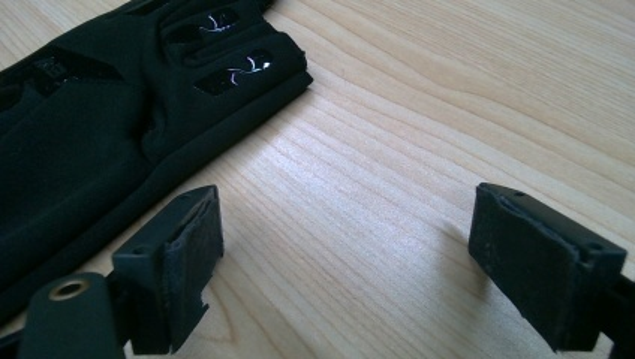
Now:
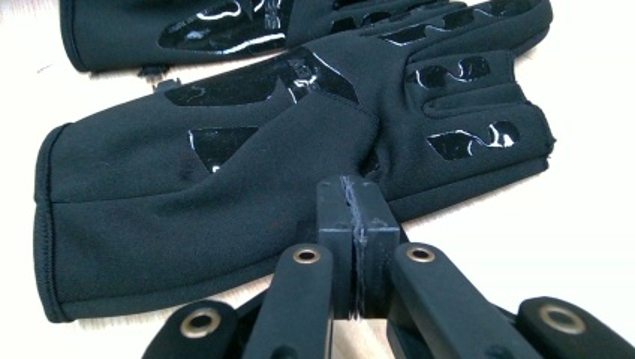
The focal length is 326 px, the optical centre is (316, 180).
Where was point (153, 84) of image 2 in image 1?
out of view
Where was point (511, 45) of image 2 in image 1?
out of view
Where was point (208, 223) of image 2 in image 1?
out of view
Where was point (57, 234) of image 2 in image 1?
out of view
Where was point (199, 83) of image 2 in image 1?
out of view
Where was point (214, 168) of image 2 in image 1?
out of view
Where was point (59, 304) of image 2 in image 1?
out of view
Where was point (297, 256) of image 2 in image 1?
on the gripper
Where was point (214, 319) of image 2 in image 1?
on the gripper
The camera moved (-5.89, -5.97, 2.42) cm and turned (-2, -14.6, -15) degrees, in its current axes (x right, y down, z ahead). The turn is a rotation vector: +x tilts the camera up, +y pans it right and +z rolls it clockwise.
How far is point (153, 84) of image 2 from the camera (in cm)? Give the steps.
Same point in image 1: out of view, so can't triangulate
Estimated depth ≈ 17.6 cm
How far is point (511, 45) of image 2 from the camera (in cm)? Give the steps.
Same point in image 1: out of view, so can't triangulate
Estimated depth ≈ 18.7 cm
